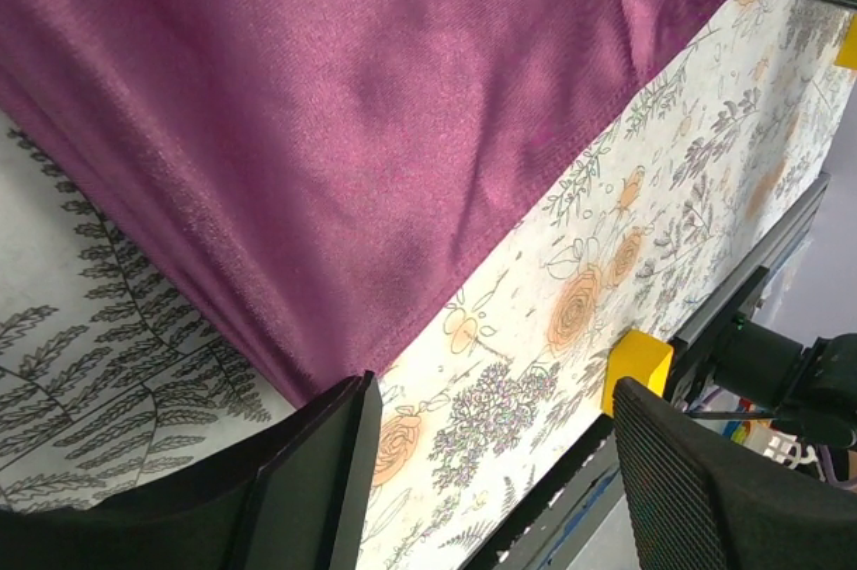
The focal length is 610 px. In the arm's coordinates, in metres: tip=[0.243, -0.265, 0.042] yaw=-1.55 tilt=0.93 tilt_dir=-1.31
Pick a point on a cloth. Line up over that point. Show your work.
Cloth: pixel (316, 121)
Spot straight below the gripper: (407, 335)
Offset right in the image: about -0.016 m
Offset up in the image: about 0.065 m
Image right, in the arm's axes = (cos(yaw), sin(yaw)) = (cos(-1.55), sin(-1.55)) = (0.021, -1.000)
Image up, in the arm's axes = (-sin(yaw), cos(yaw)) = (1.000, 0.021)
Move = offset right * image right + offset up * image up = -0.016 * (0.021, -1.000) + 0.065 * (1.000, 0.021) = (0.065, 0.017) m
Goal = tip + move = (0.243, -0.265) + (0.065, 0.017) = (0.308, -0.248) m
Distance to move = sqrt(0.065^2 + 0.017^2) = 0.067 m
Lined up already (within 0.02 m)? 0.067 >= 0.02, so no
